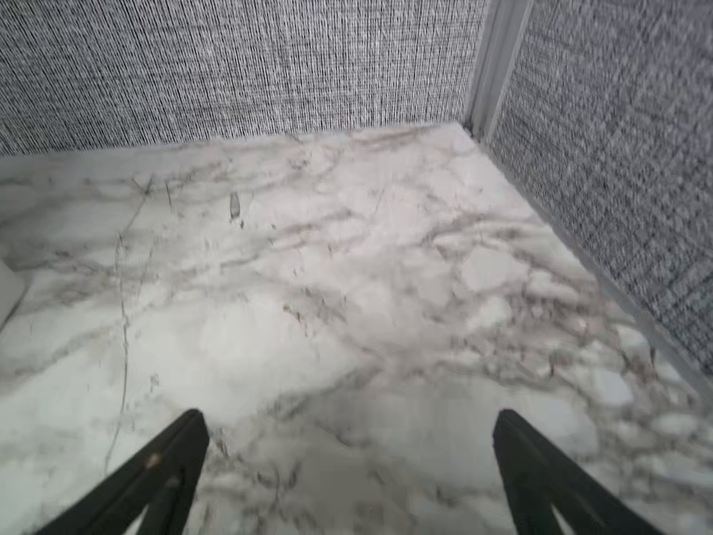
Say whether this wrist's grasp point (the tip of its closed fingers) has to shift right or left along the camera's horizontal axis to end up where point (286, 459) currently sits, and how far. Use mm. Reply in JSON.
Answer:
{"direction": "left", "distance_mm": 35}

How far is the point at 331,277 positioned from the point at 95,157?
0.350 m

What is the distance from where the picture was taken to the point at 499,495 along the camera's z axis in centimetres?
14.6

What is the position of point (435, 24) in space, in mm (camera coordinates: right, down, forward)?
(100, -289, 375)

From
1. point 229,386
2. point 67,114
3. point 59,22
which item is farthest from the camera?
point 67,114

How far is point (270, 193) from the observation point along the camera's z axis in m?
0.311

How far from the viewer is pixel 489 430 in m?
0.166

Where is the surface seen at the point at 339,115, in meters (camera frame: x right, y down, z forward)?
(-0.024, -0.203, 0.422)

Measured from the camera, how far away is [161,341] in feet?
0.651

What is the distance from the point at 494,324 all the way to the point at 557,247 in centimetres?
10.8

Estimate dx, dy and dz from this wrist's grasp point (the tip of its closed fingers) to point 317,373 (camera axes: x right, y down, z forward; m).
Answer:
(-0.024, 0.012, 0.089)

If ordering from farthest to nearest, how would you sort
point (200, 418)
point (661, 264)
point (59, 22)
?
point (59, 22) → point (661, 264) → point (200, 418)

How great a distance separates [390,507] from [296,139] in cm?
36.9

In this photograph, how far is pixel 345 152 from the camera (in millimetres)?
366

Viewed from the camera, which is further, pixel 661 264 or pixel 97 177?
pixel 97 177

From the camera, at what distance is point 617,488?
0.150 metres

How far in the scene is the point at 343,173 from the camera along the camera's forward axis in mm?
337

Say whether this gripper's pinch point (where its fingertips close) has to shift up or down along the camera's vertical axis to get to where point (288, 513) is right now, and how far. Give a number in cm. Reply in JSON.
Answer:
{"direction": "down", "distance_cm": 5.8}

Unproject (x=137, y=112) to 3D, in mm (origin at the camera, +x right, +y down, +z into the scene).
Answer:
(-277, -183, 368)

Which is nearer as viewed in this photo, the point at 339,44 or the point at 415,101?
the point at 339,44

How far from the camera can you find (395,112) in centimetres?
43.5

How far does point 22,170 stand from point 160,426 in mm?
380

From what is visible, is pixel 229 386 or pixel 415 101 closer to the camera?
pixel 229 386

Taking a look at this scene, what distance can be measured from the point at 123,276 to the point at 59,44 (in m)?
0.287

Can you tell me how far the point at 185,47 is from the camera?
0.337 metres

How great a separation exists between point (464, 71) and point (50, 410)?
53.1 centimetres

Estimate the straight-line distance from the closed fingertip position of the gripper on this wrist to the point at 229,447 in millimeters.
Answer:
100
